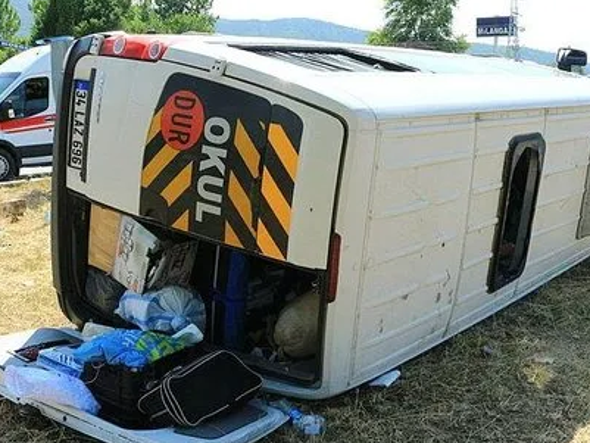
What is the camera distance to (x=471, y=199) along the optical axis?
463 centimetres

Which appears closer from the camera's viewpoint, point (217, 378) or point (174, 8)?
point (217, 378)

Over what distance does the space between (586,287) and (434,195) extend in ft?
10.0

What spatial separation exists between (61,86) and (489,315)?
3271 millimetres

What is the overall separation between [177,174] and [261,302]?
1082mm

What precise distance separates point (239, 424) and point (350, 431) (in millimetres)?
609

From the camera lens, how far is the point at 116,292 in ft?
16.0

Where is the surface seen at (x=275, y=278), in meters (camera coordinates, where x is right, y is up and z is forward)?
(-0.12, -0.35, 4.79)

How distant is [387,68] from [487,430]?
7.46ft

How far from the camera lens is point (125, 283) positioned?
4.64 meters

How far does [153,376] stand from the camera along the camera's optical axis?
3.90 meters

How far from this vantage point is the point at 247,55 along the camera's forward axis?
398 cm

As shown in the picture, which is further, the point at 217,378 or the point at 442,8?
the point at 442,8

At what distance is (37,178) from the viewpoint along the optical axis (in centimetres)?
1271

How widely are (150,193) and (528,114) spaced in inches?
101

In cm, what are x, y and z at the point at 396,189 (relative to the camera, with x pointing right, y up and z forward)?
(52, 16, 392)

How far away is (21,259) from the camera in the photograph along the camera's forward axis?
7.17 metres

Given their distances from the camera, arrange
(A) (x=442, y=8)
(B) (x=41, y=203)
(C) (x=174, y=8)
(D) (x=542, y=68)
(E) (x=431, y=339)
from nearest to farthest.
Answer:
(E) (x=431, y=339)
(D) (x=542, y=68)
(B) (x=41, y=203)
(A) (x=442, y=8)
(C) (x=174, y=8)

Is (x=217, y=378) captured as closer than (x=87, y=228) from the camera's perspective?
Yes

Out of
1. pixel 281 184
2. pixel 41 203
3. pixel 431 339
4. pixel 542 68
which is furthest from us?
pixel 41 203

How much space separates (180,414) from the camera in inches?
142

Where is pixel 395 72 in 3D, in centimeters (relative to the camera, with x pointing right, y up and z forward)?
(60, 89, 463)

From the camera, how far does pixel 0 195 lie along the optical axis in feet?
36.1
